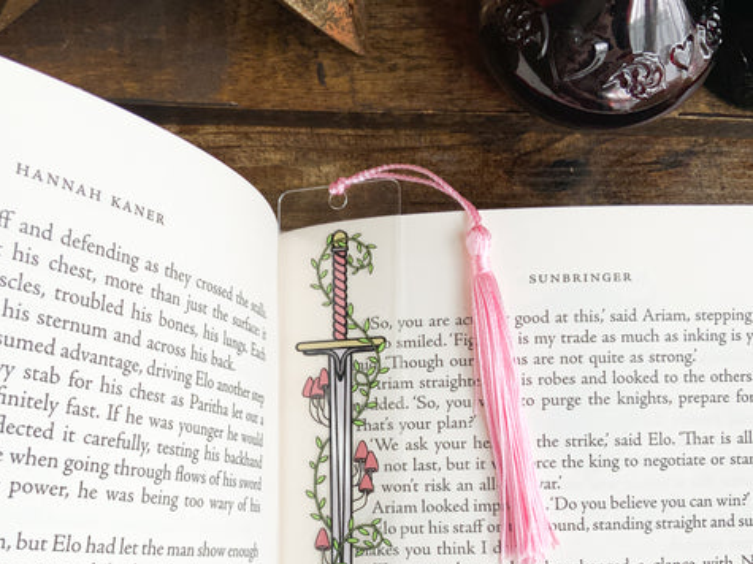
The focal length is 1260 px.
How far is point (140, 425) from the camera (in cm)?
28.0
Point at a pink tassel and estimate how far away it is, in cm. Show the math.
Location: (495, 381)
Endpoints: (422, 168), (542, 558)
Size in the image = sqrt((542 - 422)^2 + (558 - 168)^2) = 408 px
Real size ≈ 9.9 cm
Depth = focal length * real size / size in the image = 1260 * 9.9 / 408 = 30.6 cm
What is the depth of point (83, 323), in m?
0.28
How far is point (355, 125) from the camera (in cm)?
33.1
